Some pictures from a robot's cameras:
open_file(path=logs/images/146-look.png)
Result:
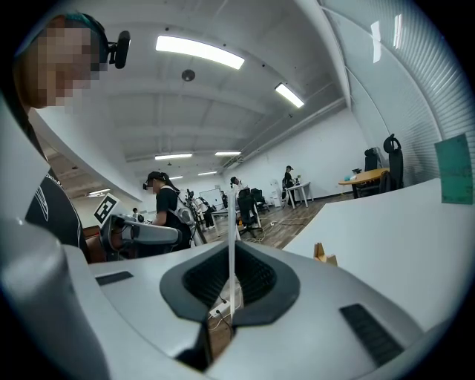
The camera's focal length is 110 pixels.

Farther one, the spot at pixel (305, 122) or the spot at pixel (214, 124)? The spot at pixel (214, 124)
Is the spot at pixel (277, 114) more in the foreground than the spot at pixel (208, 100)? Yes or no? No
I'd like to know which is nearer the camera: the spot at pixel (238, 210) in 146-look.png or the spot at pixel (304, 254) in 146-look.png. The spot at pixel (304, 254) in 146-look.png
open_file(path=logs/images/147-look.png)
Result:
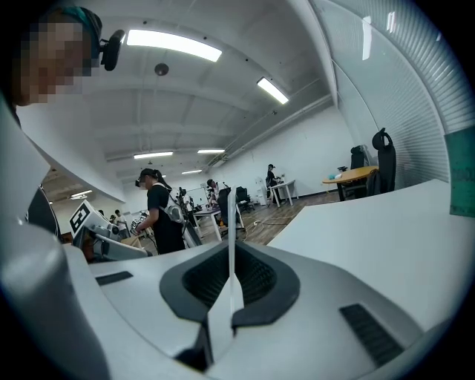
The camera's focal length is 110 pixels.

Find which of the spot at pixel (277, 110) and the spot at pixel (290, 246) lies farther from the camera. The spot at pixel (277, 110)
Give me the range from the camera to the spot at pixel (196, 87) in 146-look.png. 221 centimetres
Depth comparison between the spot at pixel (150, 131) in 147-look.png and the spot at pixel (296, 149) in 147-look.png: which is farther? The spot at pixel (296, 149) in 147-look.png
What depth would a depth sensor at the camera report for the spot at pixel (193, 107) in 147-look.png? 299 centimetres
